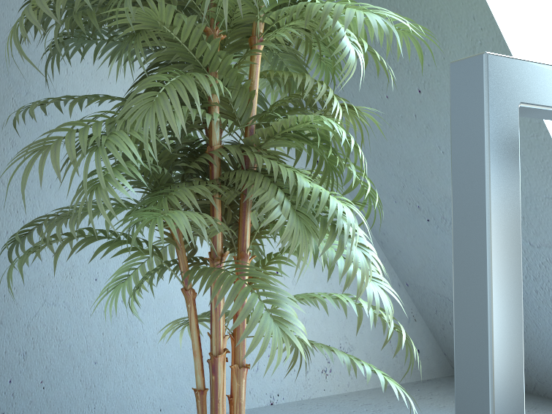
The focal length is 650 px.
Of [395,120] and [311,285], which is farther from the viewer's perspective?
[311,285]

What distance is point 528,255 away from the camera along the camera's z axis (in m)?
2.42

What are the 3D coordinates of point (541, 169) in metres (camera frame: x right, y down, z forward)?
(0.86, -0.12, 2.12)

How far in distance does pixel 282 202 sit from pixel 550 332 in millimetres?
1772

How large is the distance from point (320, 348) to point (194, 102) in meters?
0.67

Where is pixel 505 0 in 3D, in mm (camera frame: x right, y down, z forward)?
(674, -608, 1923)

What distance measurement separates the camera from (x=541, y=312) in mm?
2566

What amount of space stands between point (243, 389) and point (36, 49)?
1.51m

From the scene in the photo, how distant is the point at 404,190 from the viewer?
2699mm

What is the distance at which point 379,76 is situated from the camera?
93.9 inches

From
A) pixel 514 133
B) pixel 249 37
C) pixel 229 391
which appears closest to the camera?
pixel 514 133

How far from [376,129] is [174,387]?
1.29 m

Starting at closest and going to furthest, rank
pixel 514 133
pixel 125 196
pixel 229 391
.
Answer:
pixel 514 133
pixel 125 196
pixel 229 391

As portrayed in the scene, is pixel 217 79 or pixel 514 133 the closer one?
pixel 514 133

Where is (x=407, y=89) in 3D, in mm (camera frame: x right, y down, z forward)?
(469, -420, 2324)

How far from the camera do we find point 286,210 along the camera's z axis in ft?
4.12

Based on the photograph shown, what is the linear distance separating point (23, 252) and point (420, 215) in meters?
1.70

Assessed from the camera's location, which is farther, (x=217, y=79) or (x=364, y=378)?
(x=364, y=378)

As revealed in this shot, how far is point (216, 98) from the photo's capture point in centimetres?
142

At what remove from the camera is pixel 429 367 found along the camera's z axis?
3244 millimetres

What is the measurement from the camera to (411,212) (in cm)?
275

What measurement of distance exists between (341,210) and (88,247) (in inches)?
56.1

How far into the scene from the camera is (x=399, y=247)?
9.79 feet
